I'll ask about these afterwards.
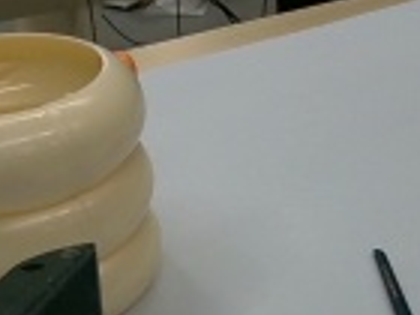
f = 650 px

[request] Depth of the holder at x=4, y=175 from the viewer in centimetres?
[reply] 21.9 cm
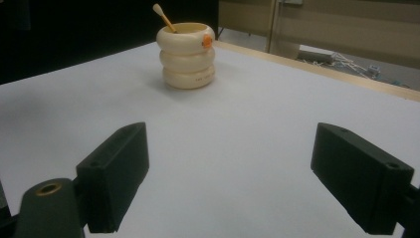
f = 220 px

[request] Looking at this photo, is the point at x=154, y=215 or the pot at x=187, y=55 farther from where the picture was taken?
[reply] The pot at x=187, y=55
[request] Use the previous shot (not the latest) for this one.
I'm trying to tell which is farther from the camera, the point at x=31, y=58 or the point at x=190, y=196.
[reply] The point at x=190, y=196
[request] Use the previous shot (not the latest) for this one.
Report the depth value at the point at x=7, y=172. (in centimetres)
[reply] 21.8 cm
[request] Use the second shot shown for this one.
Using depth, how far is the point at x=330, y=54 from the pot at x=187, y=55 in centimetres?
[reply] 221.7 cm
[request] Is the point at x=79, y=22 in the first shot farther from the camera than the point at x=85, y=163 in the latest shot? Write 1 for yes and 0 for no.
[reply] 1
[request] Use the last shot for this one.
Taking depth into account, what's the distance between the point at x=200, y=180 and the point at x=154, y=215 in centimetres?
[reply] 5.8 cm
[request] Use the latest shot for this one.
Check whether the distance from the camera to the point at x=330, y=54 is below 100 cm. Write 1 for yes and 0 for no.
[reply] 0
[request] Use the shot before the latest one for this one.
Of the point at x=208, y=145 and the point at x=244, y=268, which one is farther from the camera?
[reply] The point at x=208, y=145
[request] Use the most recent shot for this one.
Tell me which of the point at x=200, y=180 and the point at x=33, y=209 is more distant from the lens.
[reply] The point at x=200, y=180
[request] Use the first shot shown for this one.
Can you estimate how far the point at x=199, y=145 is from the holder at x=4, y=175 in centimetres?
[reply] 19.7 cm
